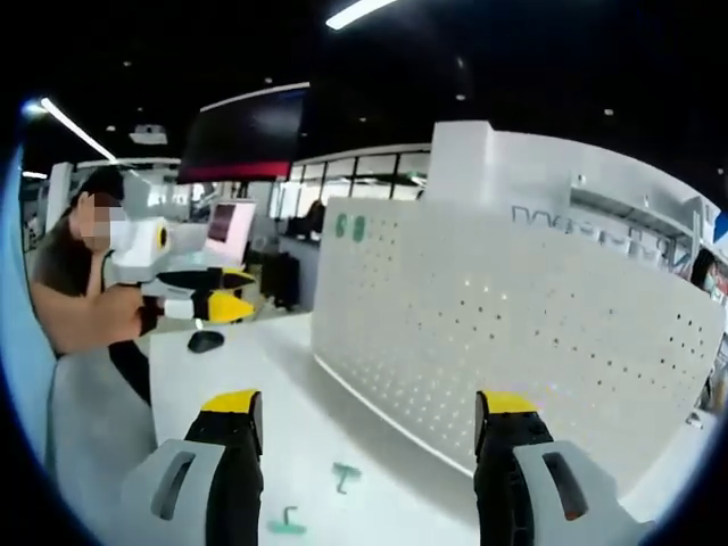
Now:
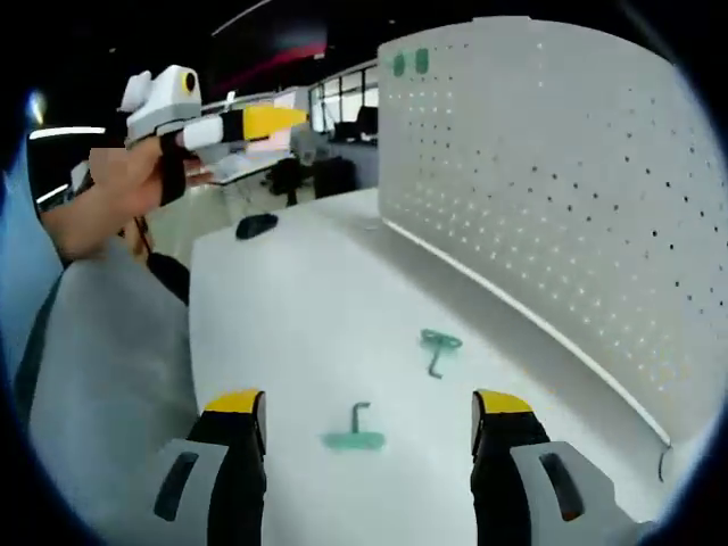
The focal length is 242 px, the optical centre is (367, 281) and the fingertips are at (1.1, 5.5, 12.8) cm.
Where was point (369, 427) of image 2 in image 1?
[296, 522]
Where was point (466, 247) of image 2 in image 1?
[376, 391]
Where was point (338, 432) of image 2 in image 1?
[275, 521]
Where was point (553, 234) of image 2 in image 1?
[448, 381]
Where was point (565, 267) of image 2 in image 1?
[456, 405]
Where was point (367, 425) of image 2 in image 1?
[295, 521]
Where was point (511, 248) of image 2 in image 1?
[413, 389]
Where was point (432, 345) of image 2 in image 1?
[340, 471]
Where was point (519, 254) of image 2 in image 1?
[419, 393]
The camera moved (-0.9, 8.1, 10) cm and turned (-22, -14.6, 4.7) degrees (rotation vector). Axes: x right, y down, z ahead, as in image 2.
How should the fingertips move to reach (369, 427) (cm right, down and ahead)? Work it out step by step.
In image 1: (296, 522)
Lens distortion: too large to triangulate
Depth ≈ 17.3 cm
Right of the camera ≈ 0.1 cm
Down from the camera ≈ 11.9 cm
Offset = (right, down, depth) - fingertips = (0.1, 11.9, 17.3) - (1.1, 5.5, 12.8) = (-1.0, 6.4, 4.5) cm
Between the fingers? no
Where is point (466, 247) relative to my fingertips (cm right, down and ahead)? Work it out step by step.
In image 1: (376, 391)
Lens distortion: too large to triangulate
Depth ≈ 32.5 cm
Right of the camera ≈ 14.3 cm
Down from the camera ≈ -5.0 cm
Offset = (right, down, depth) - fingertips = (14.3, -5.0, 32.5) - (1.1, 5.5, 12.8) = (13.2, -10.5, 19.7) cm
Between the fingers? no
